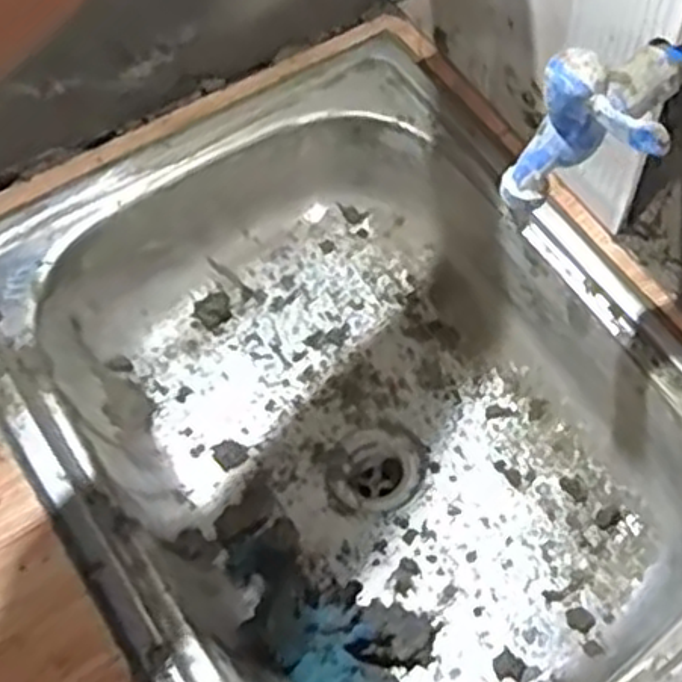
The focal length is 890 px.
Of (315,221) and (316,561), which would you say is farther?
(315,221)

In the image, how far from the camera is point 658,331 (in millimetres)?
592

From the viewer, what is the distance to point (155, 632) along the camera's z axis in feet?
1.768

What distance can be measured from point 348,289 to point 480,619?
1.002 feet

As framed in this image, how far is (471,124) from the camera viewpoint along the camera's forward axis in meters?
0.693

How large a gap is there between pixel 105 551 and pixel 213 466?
0.178 m

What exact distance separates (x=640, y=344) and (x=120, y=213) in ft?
1.311

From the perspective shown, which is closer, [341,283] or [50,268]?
[50,268]

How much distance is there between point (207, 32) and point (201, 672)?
463mm

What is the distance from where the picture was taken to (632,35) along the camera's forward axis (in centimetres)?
49.2

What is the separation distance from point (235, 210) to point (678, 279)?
367 mm

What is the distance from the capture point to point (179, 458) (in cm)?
73.3

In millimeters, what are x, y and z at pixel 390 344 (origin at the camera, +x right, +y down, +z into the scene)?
(46, 2, 769)

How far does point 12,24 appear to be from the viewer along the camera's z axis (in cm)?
36.6

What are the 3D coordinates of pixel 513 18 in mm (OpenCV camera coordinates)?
(121, -225, 604)

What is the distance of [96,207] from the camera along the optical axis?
0.706 meters

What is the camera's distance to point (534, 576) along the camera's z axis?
2.139 feet

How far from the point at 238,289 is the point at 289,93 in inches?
6.84

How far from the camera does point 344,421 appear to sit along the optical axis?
2.440ft

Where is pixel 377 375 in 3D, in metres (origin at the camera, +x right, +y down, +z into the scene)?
(0.034, 0.029, 0.757)
